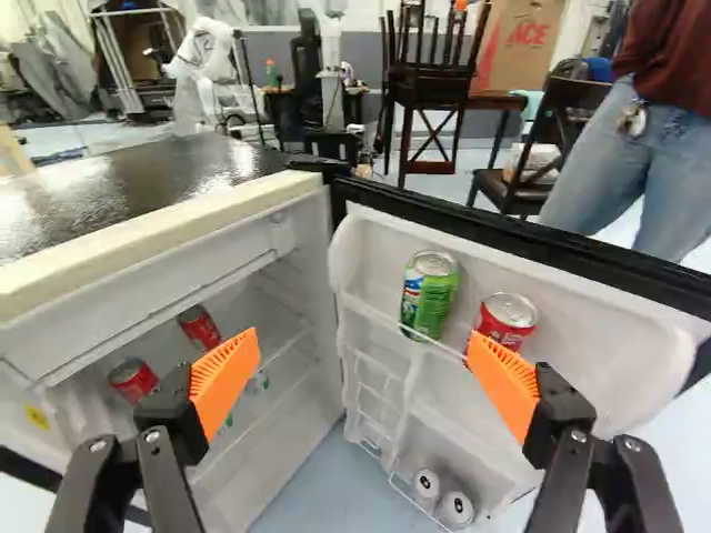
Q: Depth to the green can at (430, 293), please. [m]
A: Somewhere near 0.300 m.
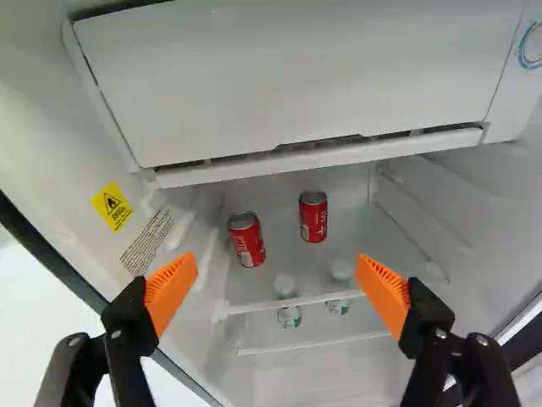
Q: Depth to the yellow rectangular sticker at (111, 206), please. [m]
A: Somewhere near 0.160 m.
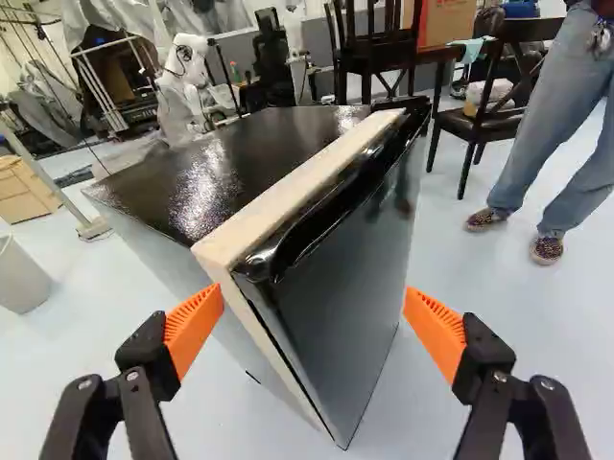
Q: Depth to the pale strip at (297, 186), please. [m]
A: Somewhere near 0.252 m.
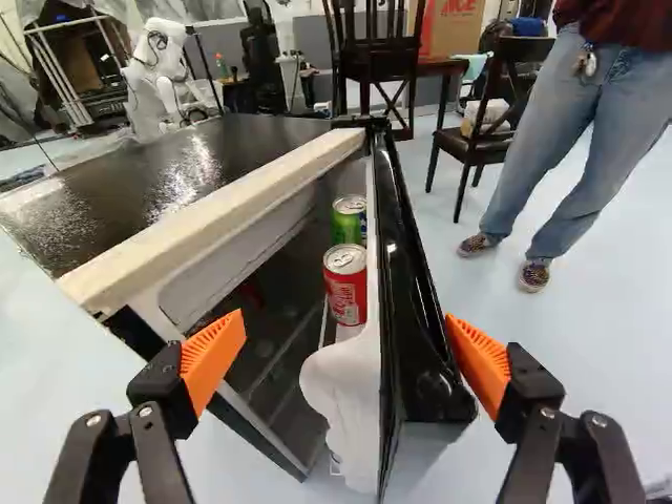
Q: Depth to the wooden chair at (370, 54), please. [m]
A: Somewhere near 1.671 m.
